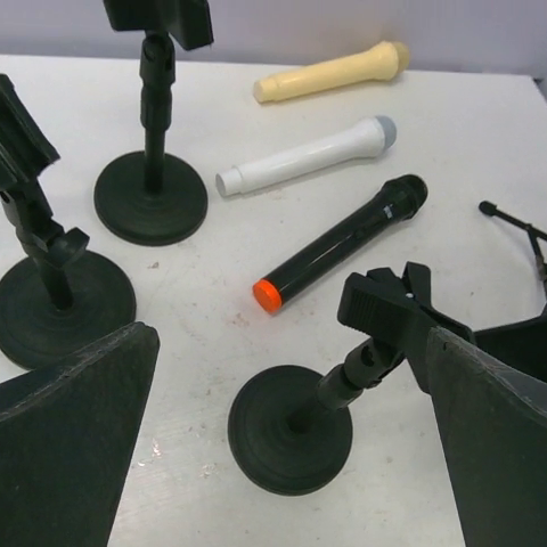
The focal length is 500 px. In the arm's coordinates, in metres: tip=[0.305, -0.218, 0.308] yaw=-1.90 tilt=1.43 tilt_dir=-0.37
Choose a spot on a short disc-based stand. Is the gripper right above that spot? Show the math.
Short disc-based stand: pixel (62, 301)
Spot straight below the gripper: (188, 481)
Gap right in the image ≈ -0.121 m
Gap up in the image ≈ 0.125 m
Image right, in the arm's axes = (cos(yaw), sin(yaw)) = (cos(-1.90), sin(-1.90)) = (-0.323, -0.946)
Image up, in the arm's axes = (-sin(yaw), cos(yaw)) = (0.946, -0.323)
Move = gap right × image right + gap up × image up = -0.121 × (-0.323, -0.946) + 0.125 × (0.946, -0.323) = (0.157, 0.074) m
Goal = tip + move = (0.305, -0.218) + (0.157, 0.074) = (0.462, -0.144) m
Length of the move = √(0.157² + 0.074²) = 0.174 m
Lined up (within 0.02 m)? 0.174 ≥ 0.02, so no
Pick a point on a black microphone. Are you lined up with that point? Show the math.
Black microphone: pixel (398, 202)
Spot straight below the gripper: (188, 481)
Gap right in the image ≈ 0.183 m
Gap up in the image ≈ 0.292 m
Image right, in the arm's axes = (cos(yaw), sin(yaw)) = (cos(-1.90), sin(-1.90)) = (-0.323, -0.946)
Image up, in the arm's axes = (-sin(yaw), cos(yaw)) = (0.946, -0.323)
Move = gap right × image right + gap up × image up = 0.183 × (-0.323, -0.946) + 0.292 × (0.946, -0.323) = (0.217, -0.267) m
Goal = tip + move = (0.305, -0.218) + (0.217, -0.267) = (0.522, -0.485) m
Length of the move = √(0.217² + (-0.267)²) = 0.344 m
Lined up (within 0.02 m)? 0.344 ≥ 0.02, so no
